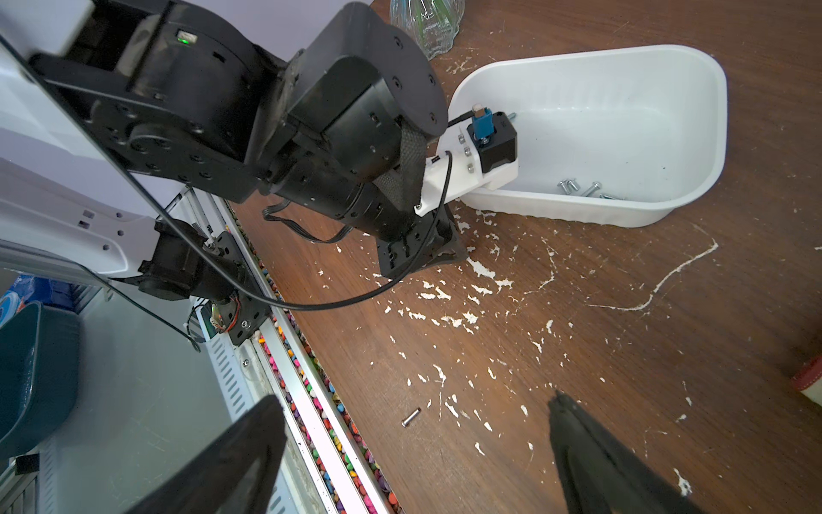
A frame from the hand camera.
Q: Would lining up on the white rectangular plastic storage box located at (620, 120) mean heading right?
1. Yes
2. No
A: 1
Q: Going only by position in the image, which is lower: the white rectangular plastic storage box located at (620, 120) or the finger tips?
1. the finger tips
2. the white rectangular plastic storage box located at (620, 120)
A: 1
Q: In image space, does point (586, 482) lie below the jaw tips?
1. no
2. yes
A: 2
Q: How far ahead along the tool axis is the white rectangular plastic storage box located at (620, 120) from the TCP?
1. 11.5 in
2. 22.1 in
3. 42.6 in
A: 1
